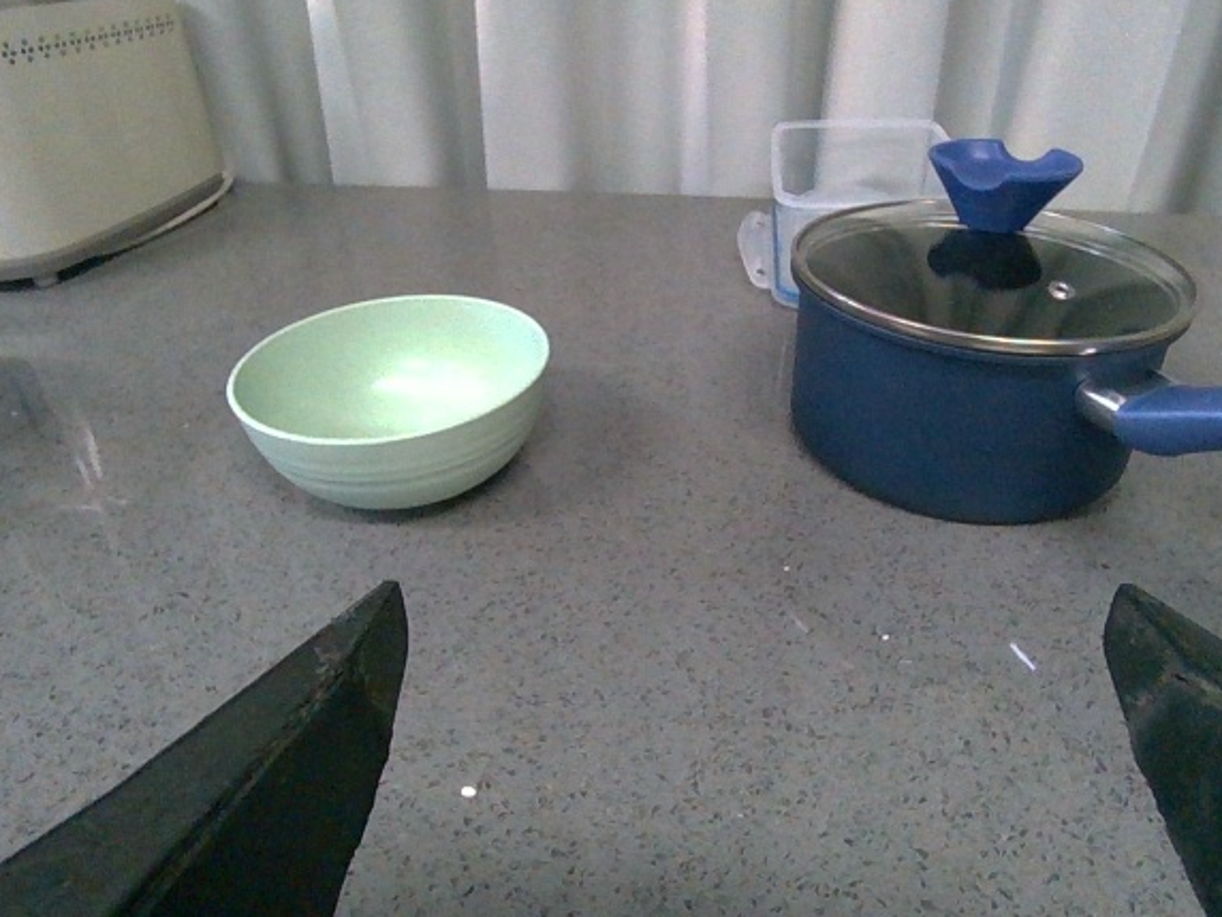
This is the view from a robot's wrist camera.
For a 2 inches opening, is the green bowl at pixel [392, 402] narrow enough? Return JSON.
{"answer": false}
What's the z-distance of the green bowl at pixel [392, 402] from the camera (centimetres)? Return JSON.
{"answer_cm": 43}
